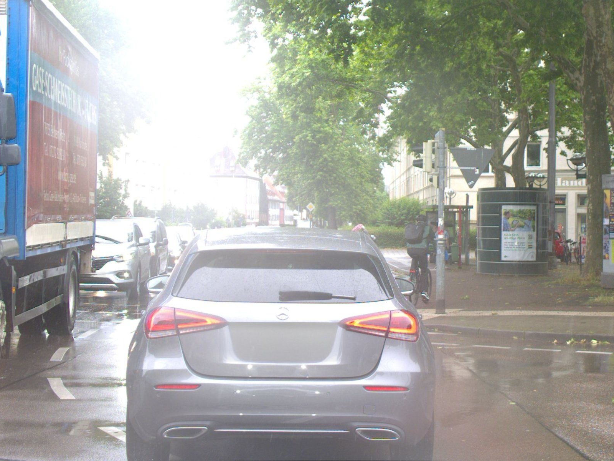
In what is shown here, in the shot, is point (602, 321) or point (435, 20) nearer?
point (602, 321)

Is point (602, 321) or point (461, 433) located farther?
point (602, 321)

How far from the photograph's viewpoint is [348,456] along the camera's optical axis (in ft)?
22.6

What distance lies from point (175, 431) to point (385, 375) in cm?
114

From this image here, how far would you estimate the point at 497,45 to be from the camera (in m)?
46.1

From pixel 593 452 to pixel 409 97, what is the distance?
42.9 metres

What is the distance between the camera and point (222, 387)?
693 cm

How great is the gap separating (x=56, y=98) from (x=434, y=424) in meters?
7.89

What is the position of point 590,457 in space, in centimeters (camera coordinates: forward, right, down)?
(853, 185, 146)

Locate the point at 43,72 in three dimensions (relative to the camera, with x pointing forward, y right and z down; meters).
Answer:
(13.33, -2.66, -1.59)

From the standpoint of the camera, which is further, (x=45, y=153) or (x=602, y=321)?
(x=602, y=321)

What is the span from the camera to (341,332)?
6995 mm

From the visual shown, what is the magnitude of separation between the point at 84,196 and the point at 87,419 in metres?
9.93

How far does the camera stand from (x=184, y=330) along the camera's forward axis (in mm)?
6951

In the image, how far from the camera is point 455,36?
42.0 meters

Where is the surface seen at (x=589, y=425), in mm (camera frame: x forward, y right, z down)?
(9964, 2145, 1465)

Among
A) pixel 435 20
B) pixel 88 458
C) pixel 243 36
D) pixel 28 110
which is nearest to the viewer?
pixel 88 458

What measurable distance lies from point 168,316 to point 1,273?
4966 millimetres

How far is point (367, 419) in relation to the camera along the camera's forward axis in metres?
6.86

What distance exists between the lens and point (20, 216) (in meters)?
13.2

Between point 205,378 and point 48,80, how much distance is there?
728cm

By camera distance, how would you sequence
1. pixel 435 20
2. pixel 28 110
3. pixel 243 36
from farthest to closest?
pixel 435 20 → pixel 243 36 → pixel 28 110

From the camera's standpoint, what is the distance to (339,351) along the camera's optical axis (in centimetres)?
691
